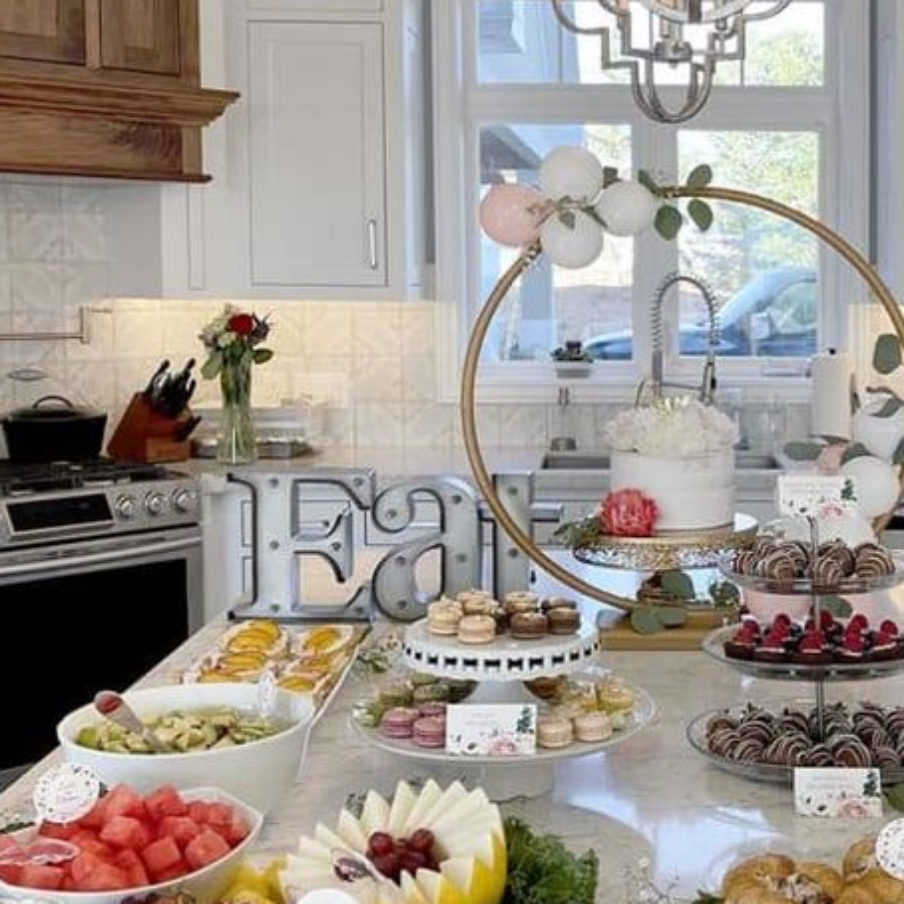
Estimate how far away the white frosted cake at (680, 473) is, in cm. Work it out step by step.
Opposite edges: (672, 396), (672, 534)
Actual size ≈ 19.7 cm
Size in the image = 534 - 396 = 138 px
Focal length ≈ 1740 px
Depth = focal length · actual size / size in the image = 1740 · 19.7 / 138 = 248.4 cm
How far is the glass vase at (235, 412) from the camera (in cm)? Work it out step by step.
Opposite edges: (233, 362), (239, 464)
Actual size ≈ 28.8 cm
Size in the image = √((239 - 233)² + (464 - 362)²) = 102 px
Depth = focal length · actual size / size in the image = 1740 · 28.8 / 102 = 491.3 cm
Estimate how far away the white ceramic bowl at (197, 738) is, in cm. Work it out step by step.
Opposite edges: (63, 718), (304, 762)
Actual size ≈ 26.1 cm
Size in the image = √((304 - 63)² + (762 - 718)²) = 245 px
Depth = focal length · actual size / size in the image = 1740 · 26.1 / 245 = 185.4 cm
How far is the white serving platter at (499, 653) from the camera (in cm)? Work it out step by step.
Opposite edges: (402, 652), (595, 659)
Actual size ≈ 23.2 cm
Size in the image = √((595 - 402)² + (659 - 652)²) = 193 px
Depth = focal length · actual size / size in the image = 1740 · 23.2 / 193 = 209.2 cm
